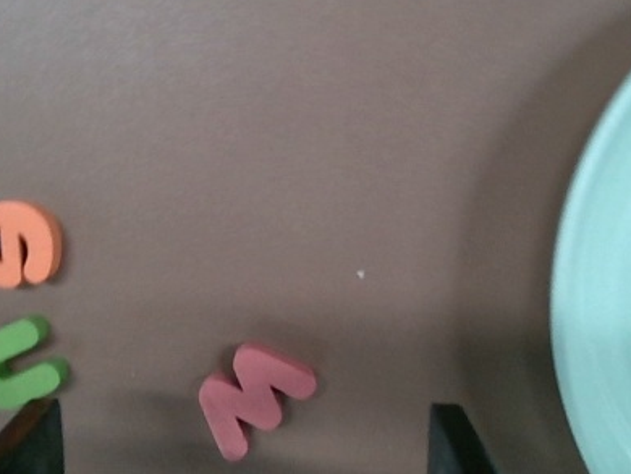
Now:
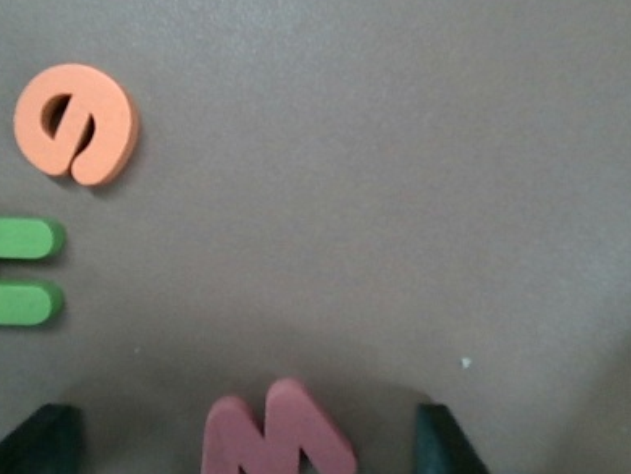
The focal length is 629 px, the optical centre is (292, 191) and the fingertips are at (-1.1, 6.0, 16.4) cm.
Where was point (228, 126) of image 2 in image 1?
[120, 192]
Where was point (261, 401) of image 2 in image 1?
[231, 368]
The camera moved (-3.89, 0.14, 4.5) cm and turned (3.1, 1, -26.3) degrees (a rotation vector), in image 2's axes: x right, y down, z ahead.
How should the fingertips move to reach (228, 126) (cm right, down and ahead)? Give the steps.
Match in image 1: (120, 192)
Lens distortion: small
With the camera's turn undone = (120, 192) rotated by (-3.1, -1, 26.3) degrees = (119, 146)
Shift in x = 119 − 228 = -109 px
Pixels from centre = 119 − 292 = -173 px
Depth = (focal length × move right − pixels from centre × move ahead) / shift = (629 × (-3.89) − (-173) × 4.5) / (-109) = (-2446.81 − (-778.5)) / (-109) = -1668.31 / (-109) = 15.3 cm
Right of the camera = (x − centre x) × depth / focal length = (228 − 292) × 15.3 / 629 = -1.6 cm
Down from the camera = (y − centre y) × depth / focal length = (126 − 191) × 15.3 / 629 = -1.6 cm
From the fingertips = (right, down, depth) − fingertips = (-1.6, -1.6, 15.3) − (-1.1, 6.0, 16.4) = (-0.5, -7.6, -1.1) cm
Between the fingers? no
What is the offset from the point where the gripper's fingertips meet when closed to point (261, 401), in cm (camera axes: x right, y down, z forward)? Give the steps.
Match in image 1: (231, 368)
Lens distortion: small
With the camera's turn undone = (231, 368) rotated by (-3.1, -1, 26.3) degrees = (138, 356)
Shift in x = 138 − 261 = -123 px
Pixels from centre = 138 − 292 = -154 px
Depth = (focal length × move right − pixels from centre × move ahead) / shift = (629 × (-3.89) − (-154) × 4.5) / (-123) = (-2446.81 − (-693)) / (-123) = -1753.81 / (-123) = 14.3 cm
Right of the camera = (x − centre x) × depth / focal length = (261 − 292) × 14.3 / 629 = -0.7 cm
Down from the camera = (y − centre y) × depth / focal length = (401 − 191) × 14.3 / 629 = 4.8 cm
From the fingertips = (right, down, depth) − fingertips = (-0.7, 4.8, 14.3) − (-1.1, 6.0, 16.4) = (0.4, -1.2, -2.1) cm
Between the fingers? maybe
